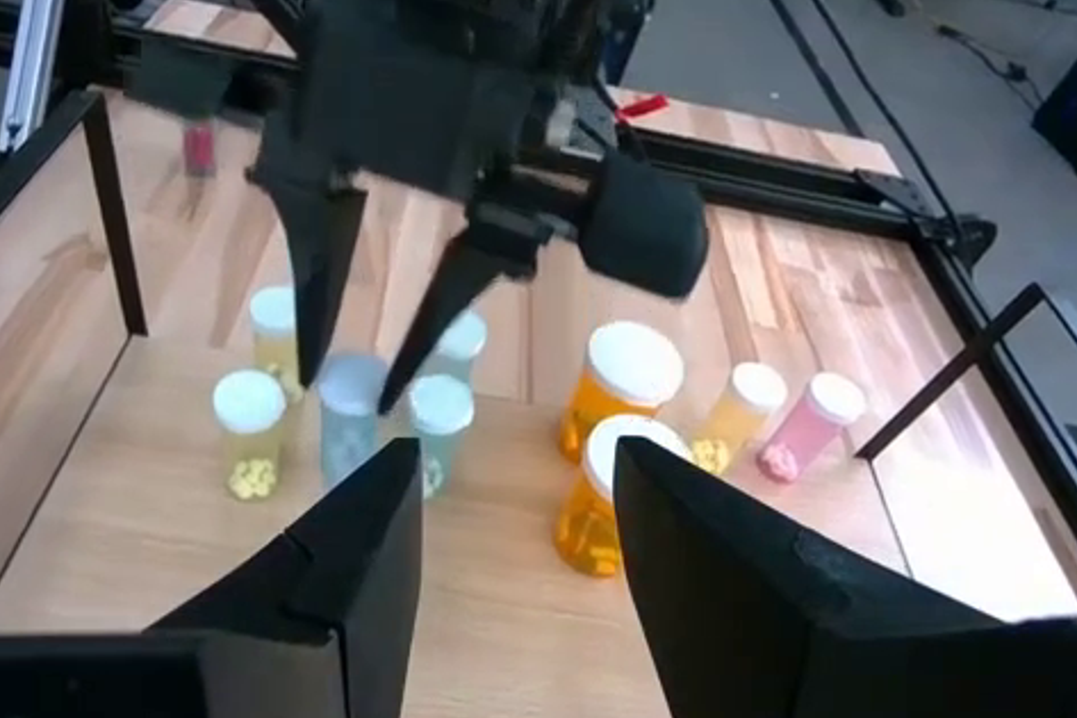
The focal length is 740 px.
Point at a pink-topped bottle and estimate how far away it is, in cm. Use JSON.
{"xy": [829, 404], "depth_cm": 34.6}
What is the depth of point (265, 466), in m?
0.33
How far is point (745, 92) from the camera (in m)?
2.66
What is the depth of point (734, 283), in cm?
57.1
